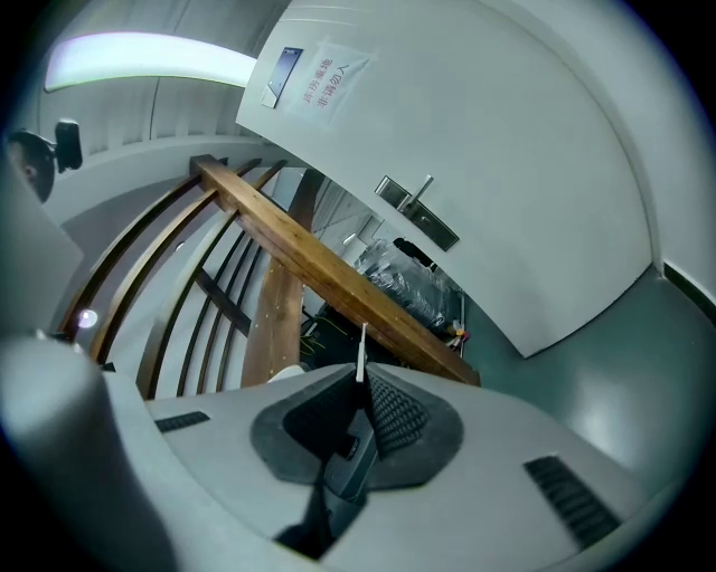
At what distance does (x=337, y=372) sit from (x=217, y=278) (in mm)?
2401

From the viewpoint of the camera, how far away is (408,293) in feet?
4.184

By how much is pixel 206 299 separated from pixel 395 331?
2104 mm

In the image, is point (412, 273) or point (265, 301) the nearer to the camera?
point (265, 301)

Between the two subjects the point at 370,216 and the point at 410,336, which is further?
the point at 370,216

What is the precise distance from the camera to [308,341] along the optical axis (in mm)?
1083

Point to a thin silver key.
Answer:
(361,351)

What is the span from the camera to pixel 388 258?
4.378 feet

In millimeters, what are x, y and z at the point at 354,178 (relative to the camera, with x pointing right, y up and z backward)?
(-21, 392, -566)

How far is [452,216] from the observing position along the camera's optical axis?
51.4 cm

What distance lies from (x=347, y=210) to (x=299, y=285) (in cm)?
417.6

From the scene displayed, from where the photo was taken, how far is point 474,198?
1.487ft

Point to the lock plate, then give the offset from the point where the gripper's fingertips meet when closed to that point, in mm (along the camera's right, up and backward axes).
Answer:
(416,210), offset (206, 309, -441)

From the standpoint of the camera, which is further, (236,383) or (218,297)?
(218,297)

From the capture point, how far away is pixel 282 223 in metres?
0.756

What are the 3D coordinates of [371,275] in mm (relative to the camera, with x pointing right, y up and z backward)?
(92, 63, -1260)

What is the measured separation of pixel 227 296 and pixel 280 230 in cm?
155.4

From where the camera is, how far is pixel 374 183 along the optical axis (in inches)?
21.79

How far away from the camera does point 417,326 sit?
2.742 feet
